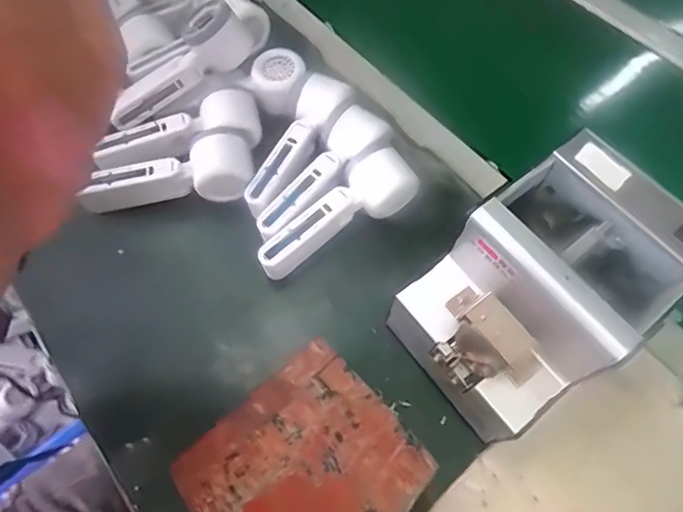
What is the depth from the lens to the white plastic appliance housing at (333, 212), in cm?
45.6
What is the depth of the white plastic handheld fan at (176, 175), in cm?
46.6
